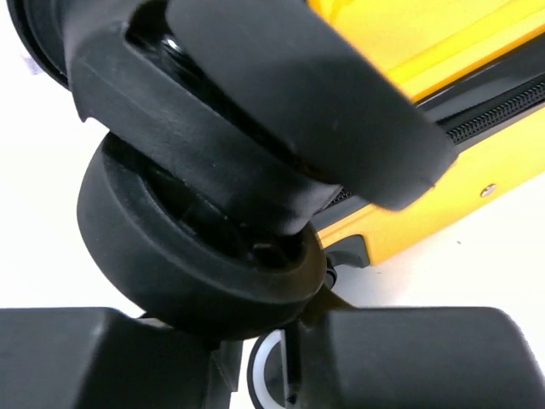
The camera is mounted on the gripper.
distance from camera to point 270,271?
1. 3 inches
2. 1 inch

1

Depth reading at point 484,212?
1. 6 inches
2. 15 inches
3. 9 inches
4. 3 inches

3

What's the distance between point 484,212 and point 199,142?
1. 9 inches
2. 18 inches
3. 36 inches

1

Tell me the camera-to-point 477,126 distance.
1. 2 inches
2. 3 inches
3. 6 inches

3

